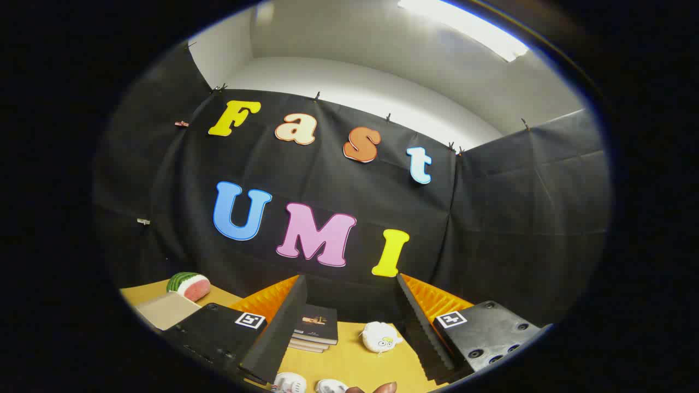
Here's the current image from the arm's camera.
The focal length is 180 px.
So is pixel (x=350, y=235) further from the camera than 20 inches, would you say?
Yes
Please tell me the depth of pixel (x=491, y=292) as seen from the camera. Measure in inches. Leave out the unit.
23.1
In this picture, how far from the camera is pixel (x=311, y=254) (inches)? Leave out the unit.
33.1
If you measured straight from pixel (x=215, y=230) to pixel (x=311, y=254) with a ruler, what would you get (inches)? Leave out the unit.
21.3
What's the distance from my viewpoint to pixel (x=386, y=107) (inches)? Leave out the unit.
45.7
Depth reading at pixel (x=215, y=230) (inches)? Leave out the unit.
28.8
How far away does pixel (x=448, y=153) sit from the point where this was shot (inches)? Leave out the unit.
45.5
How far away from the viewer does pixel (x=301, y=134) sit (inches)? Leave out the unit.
36.2
